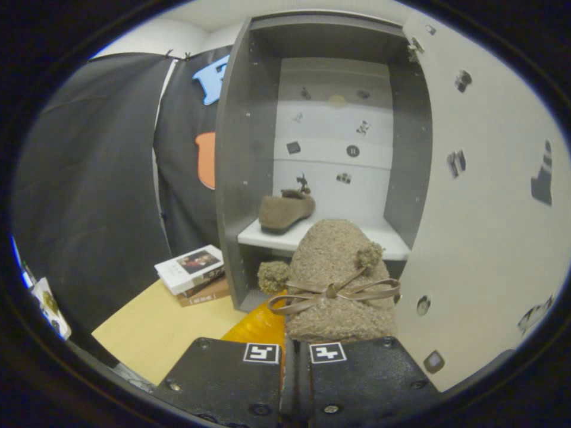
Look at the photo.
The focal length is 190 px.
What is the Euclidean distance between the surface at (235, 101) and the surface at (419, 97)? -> roughly 0.369 meters
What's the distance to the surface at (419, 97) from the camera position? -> roughly 0.256 meters
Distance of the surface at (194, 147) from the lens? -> roughly 0.838 meters
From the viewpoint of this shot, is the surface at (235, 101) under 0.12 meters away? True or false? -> false
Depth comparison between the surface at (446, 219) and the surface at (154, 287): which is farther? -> the surface at (154, 287)
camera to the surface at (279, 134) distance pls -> roughly 0.533 meters
